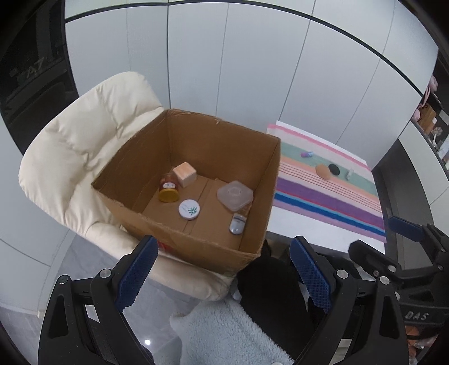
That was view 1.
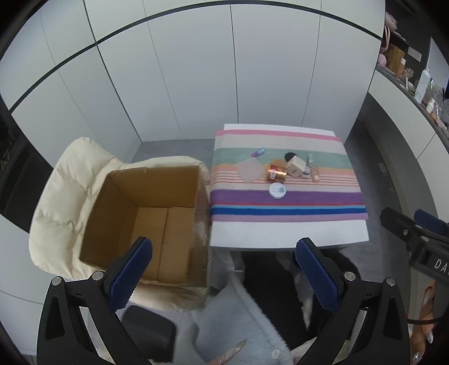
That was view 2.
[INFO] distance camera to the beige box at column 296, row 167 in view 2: 21.0 inches.
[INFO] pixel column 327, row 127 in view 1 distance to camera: 38.5 inches.
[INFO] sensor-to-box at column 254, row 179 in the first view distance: 19.2 inches.
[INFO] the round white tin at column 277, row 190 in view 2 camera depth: 21.3 inches.
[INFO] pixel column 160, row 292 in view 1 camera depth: 26.5 inches.
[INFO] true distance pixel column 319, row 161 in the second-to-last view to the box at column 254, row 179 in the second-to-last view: 12.9 inches.
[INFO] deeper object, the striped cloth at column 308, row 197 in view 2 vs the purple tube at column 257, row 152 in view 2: The purple tube.
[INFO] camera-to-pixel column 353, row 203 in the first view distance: 19.9 inches.
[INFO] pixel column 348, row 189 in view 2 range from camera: 20.7 inches.
